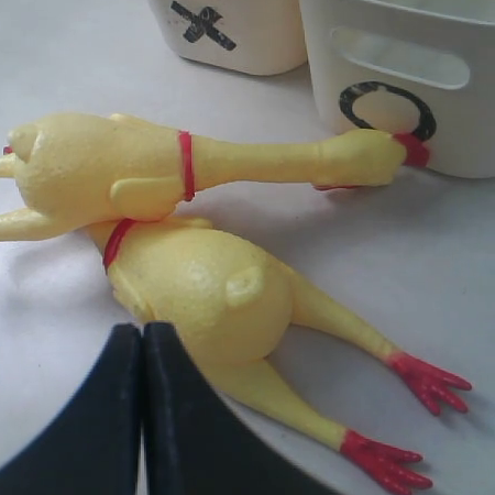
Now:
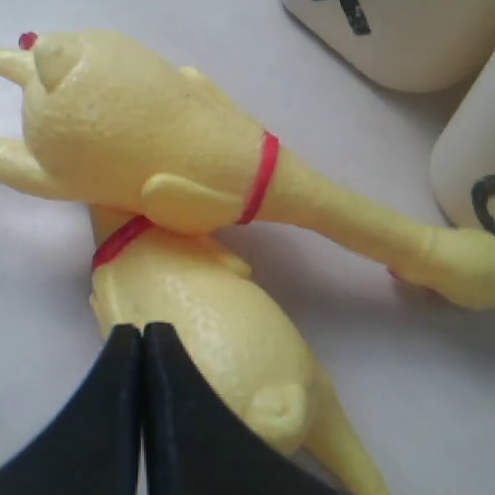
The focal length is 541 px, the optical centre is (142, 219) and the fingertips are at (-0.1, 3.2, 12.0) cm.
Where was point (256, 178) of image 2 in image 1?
[182, 159]
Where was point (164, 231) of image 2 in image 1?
[142, 223]
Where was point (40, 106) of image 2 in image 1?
[24, 172]
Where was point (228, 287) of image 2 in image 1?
[193, 235]
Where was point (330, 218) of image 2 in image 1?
[244, 165]
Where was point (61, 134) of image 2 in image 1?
[43, 183]
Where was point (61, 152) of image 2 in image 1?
[48, 195]
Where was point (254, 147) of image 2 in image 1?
[172, 141]
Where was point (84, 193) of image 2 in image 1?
[75, 218]
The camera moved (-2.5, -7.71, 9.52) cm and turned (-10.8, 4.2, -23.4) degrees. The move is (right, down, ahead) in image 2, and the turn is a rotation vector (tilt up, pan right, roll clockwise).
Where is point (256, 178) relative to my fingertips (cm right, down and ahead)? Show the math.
Match in image 1: (182, 159)
Lens distortion: small
Without the rotation = (182, 159) rotated by (10.8, -4.2, 23.4) degrees = (186, 69)
Disparity in y = 69 - 178 = -109 px
Pixels from centre = 69 - 219 = -150 px
Depth = (focal length * move down - pixels from centre * move ahead) / disparity = (541 * (-7.71) - (-150) * 9.52) / (-109) = (-4171.11 - (-1428)) / (-109) = -2743.11 / (-109) = 25.2 cm
Right of the camera = (x - centre x) * depth / focal length = (256 - 142) * 25.2 / 541 = 5.3 cm
Down from the camera = (y - centre y) * depth / focal length = (178 - 219) * 25.2 / 541 = -1.9 cm
From the fingertips = (right, down, depth) - fingertips = (5.3, -1.9, 25.2) - (-0.1, 3.2, 12.0) = (5.4, -5.1, 13.2) cm
Between the fingers? no
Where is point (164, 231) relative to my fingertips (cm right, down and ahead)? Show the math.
Match in image 1: (142, 223)
Lens distortion: small
Without the rotation = (142, 223) rotated by (10.8, -4.2, 23.4) degrees = (122, 114)
Disparity in y = 114 - 231 = -117 px
Pixels from centre = 114 - 219 = -105 px
Depth = (focal length * move down - pixels from centre * move ahead) / disparity = (541 * (-7.71) - (-105) * 9.52) / (-117) = (-4171.11 - (-999.6)) / (-117) = -3171.51 / (-117) = 27.1 cm
Right of the camera = (x - centre x) * depth / focal length = (164 - 142) * 27.1 / 541 = 1.1 cm
Down from the camera = (y - centre y) * depth / focal length = (231 - 219) * 27.1 / 541 = 0.6 cm
From the fingertips = (right, down, depth) - fingertips = (1.1, 0.6, 27.1) - (-0.1, 3.2, 12.0) = (1.2, -2.6, 15.1) cm
Between the fingers? no
